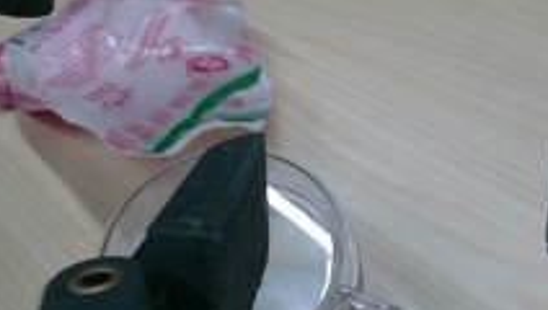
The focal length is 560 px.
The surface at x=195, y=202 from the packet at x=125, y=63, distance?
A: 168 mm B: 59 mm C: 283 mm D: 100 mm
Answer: C
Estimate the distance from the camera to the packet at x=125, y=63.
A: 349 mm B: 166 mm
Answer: A
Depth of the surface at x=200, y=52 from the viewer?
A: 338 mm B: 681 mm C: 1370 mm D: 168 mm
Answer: A
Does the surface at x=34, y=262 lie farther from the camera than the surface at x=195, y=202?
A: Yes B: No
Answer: A
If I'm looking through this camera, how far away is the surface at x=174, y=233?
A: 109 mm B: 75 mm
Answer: B
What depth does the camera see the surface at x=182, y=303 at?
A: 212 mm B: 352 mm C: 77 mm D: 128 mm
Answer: C
